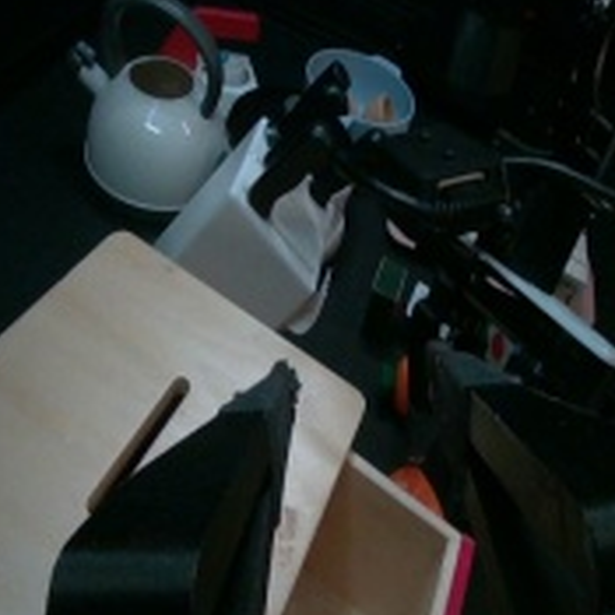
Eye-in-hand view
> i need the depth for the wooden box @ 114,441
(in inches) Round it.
It's roughly 8 in from the lens.
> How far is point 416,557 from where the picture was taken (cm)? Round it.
It's 24 cm away.
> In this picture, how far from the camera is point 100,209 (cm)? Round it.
That's 42 cm.
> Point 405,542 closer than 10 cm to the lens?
no
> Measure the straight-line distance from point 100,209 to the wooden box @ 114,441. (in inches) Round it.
I get 10 in.
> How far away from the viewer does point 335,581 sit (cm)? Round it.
Looks like 27 cm.
